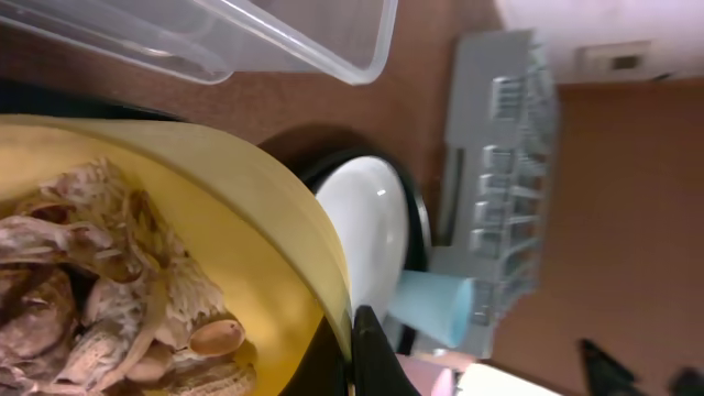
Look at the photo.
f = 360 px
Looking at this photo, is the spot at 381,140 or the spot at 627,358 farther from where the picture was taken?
the spot at 627,358
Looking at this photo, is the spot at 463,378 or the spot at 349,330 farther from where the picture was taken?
the spot at 463,378
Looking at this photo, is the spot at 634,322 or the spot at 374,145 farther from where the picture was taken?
the spot at 634,322
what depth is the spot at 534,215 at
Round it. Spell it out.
eighty-five centimetres
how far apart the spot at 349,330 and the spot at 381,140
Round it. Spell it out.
thirty-one centimetres
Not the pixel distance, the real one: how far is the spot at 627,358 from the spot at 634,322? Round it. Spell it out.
nine centimetres
